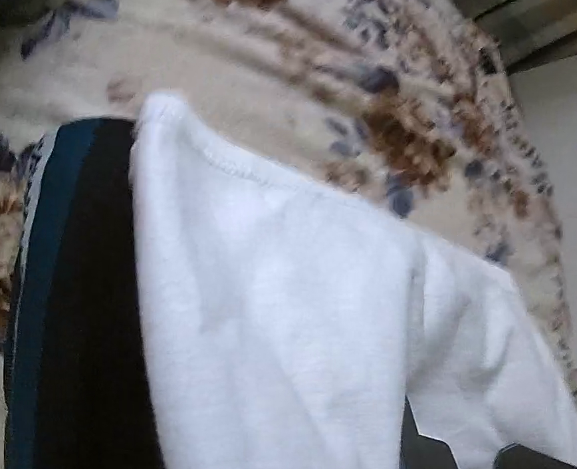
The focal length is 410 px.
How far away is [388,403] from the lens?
10.3cm

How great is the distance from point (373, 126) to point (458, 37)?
1.819 ft

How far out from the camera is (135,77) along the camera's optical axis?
364 mm

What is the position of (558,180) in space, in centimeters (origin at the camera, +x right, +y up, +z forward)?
(74.0, 17.8, 96.0)

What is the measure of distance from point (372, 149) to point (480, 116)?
398 mm

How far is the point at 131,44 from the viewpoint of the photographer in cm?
37.0

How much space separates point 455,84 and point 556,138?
1.746 feet

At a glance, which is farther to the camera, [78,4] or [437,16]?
[437,16]

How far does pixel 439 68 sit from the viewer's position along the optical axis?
0.717m

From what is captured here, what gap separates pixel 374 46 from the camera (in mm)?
598

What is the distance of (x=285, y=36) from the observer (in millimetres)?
494

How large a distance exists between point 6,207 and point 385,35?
616mm

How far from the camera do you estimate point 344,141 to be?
0.493m

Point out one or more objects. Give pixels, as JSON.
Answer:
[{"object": "small white garment", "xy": [280, 327]}]

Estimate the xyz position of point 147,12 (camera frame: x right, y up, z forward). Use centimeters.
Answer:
(-16.3, 24.9, 39.0)

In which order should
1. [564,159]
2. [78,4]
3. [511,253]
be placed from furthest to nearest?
[564,159] > [511,253] > [78,4]

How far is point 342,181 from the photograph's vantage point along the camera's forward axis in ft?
1.538

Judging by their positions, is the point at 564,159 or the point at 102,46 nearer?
the point at 102,46
